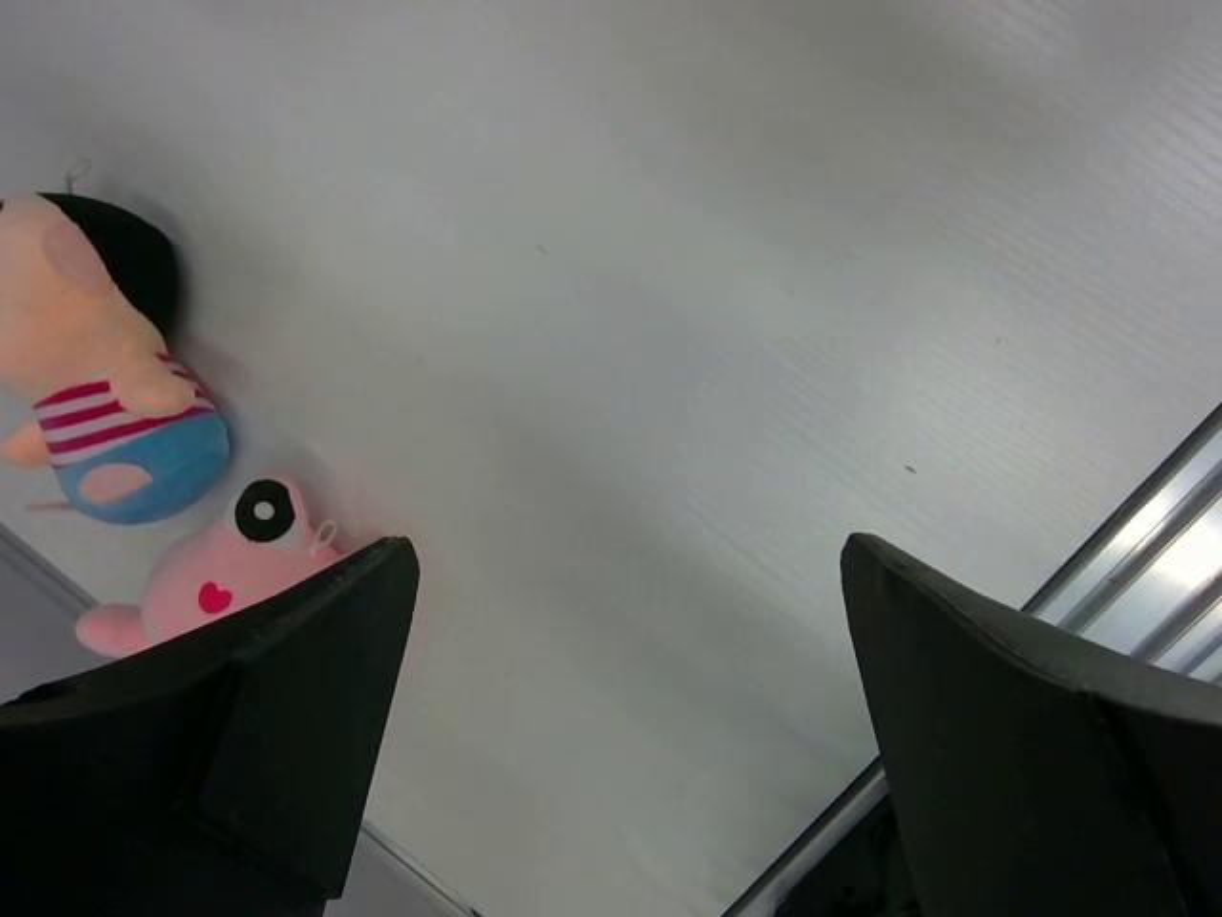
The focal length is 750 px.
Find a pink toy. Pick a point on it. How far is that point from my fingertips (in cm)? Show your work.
Where the fingertips would meet: at (625, 556), depth ≈ 14.9 cm
Pink toy: at (260, 549), depth ≈ 35.8 cm
Ahead = object depth - fingertip depth = 35.8 - 14.9 = 20.9 cm
Right of the fingertips ≈ -17.5 cm
Down from the fingertips ≈ 2.4 cm
Distance = √(ahead² + right² + down²) = √(20.9² + (-17.5)² + 2.4²) = 27.4 cm
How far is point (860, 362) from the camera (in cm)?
32.5
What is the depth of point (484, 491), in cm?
38.6
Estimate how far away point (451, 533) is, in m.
0.40
